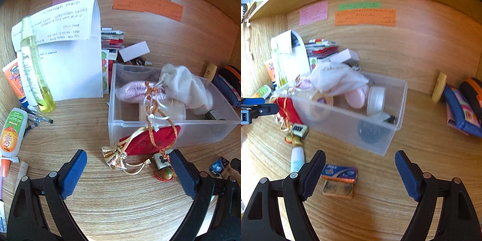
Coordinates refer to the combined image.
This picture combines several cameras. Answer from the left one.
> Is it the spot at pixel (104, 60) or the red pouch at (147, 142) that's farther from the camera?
spot at pixel (104, 60)
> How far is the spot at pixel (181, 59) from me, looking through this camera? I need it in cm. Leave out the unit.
31.6
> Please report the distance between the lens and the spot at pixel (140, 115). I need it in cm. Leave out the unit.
15.4
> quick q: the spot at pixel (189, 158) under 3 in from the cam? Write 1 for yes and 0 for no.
0
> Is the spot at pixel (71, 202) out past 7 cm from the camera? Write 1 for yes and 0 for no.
1
